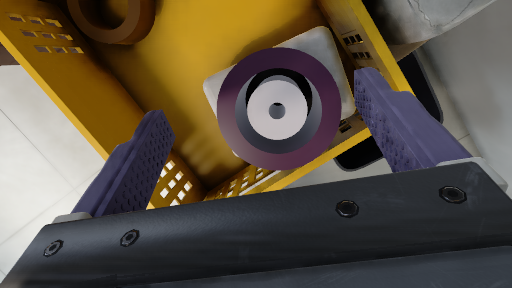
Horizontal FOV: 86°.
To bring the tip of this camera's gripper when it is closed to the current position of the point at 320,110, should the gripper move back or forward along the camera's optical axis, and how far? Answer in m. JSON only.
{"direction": "forward", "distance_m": 0.044}

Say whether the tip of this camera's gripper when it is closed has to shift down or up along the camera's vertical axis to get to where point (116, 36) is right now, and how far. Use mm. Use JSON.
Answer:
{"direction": "up", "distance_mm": 89}

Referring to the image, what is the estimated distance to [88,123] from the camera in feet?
0.826

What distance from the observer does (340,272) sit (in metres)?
0.048

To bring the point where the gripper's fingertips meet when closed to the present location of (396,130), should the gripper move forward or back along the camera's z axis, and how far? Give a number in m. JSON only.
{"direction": "back", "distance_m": 0.056}

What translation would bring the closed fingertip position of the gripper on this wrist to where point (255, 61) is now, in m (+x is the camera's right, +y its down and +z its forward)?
(-0.001, -0.034, 0.031)

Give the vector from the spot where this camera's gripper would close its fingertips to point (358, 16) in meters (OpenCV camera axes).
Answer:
(0.073, -0.072, 0.049)

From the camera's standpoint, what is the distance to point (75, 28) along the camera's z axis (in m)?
0.319

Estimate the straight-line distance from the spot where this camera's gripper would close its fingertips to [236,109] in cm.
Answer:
5.2

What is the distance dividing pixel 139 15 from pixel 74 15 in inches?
2.69

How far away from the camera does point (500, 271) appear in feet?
0.140

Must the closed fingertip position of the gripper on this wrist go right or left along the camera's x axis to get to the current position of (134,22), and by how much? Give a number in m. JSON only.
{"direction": "left", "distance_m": 0.123}

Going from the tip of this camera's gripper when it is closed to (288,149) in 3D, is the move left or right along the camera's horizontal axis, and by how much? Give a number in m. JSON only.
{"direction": "right", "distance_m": 0.023}

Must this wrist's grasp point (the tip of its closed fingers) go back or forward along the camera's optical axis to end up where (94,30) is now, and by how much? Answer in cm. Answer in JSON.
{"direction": "forward", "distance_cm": 13.2}

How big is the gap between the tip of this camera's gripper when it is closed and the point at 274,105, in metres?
0.098

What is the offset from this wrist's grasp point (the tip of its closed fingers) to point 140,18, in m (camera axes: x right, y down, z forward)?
(-0.117, -0.106, 0.128)

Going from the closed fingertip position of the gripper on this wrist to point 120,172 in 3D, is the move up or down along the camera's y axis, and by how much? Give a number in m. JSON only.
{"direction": "down", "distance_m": 0.032}

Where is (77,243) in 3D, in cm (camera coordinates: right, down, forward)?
(-4.4, 2.4, 6.8)
